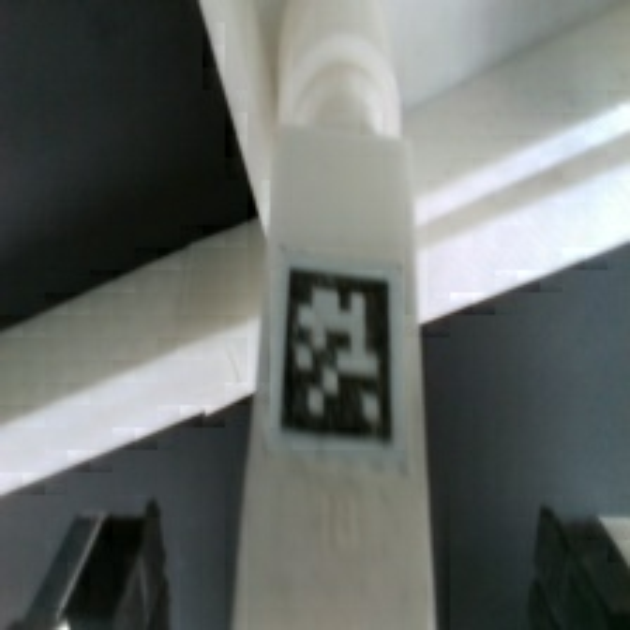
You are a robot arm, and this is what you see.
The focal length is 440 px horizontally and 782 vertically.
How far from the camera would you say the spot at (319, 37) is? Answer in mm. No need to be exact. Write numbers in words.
One hundred eleven millimetres.
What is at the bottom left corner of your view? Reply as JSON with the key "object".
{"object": "dark gripper finger"}
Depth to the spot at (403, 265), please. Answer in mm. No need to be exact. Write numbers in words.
Ninety millimetres.
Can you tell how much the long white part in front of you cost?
No, I can't tell its price from the photo.
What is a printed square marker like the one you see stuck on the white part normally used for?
It is normally used to let a camera identify an object and work out its position and orientation.
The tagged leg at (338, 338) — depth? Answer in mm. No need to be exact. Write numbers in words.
Eighty-four millimetres.
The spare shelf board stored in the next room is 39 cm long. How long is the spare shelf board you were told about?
39 cm
